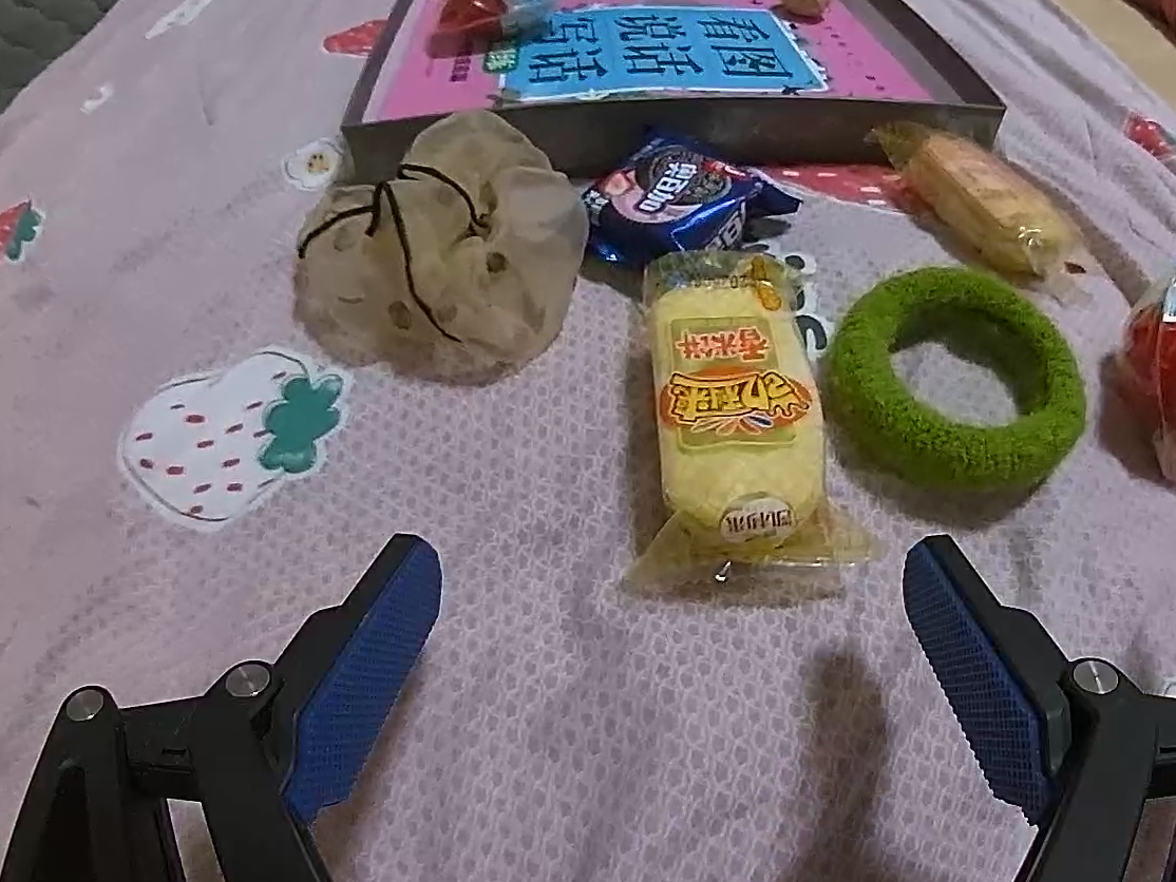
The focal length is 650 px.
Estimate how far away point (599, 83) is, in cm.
30.6
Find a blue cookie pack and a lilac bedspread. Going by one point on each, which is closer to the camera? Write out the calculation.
Blue cookie pack: at (674, 195), depth: about 22.0 cm
Lilac bedspread: at (609, 805), depth: about 11.1 cm
Comparison: 11.1 < 22.0
Answer: lilac bedspread
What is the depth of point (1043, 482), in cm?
16.6
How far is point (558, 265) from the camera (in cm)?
20.2
